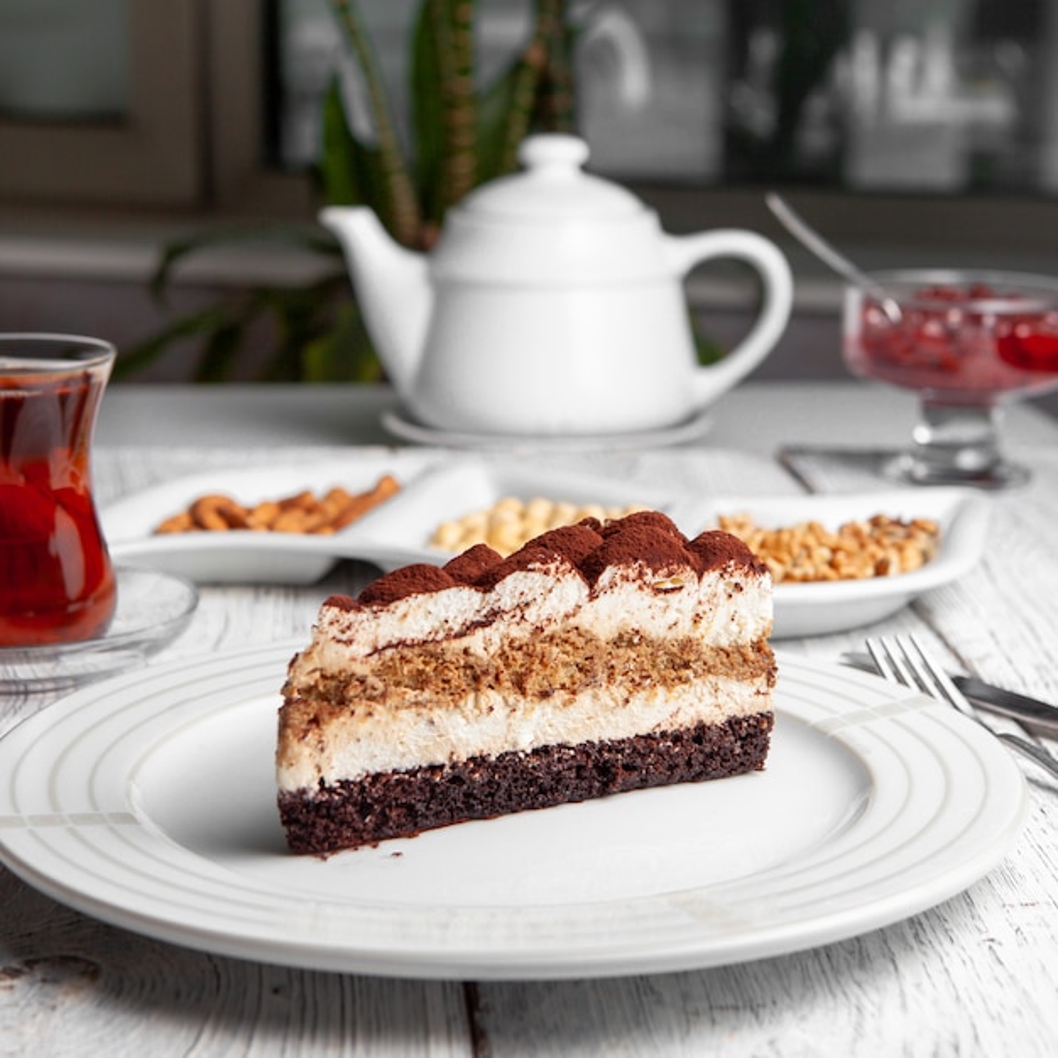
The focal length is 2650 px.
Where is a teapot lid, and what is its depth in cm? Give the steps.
Location: (551, 186)
Edges: (463, 200), (629, 191)
Apparent span = sqrt((629 - 463)^2 + (200 - 191)^2) = 166 px
Actual span: about 7.2 cm
Depth = focal length * actual span / apparent span = 2650 * 7.2 / 166 = 114.9 cm
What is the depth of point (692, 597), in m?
0.753
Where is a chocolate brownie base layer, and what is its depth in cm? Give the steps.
Location: (516, 785)
Edges: (283, 822), (769, 737)
Apparent span = sqrt((769 - 283)^2 + (822 - 737)^2) = 493 px
Actual span: about 13.6 cm
Depth = focal length * actual span / apparent span = 2650 * 13.6 / 493 = 73.1 cm
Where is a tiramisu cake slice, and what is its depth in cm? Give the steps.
Location: (528, 681)
Edges: (278, 752), (771, 614)
Apparent span = sqrt((771 - 278)^2 + (752 - 614)^2) = 512 px
Actual span: about 14.2 cm
Depth = focal length * actual span / apparent span = 2650 * 14.2 / 512 = 73.5 cm
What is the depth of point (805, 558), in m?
0.888
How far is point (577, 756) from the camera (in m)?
0.737
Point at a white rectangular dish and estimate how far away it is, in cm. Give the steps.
Location: (523, 479)
Edges: (103, 512), (982, 546)
Apparent span = sqrt((982 - 103)^2 + (546 - 512)^2) = 880 px
Actual span: about 30.9 cm
Depth = focal length * actual span / apparent span = 2650 * 30.9 / 880 = 93.1 cm
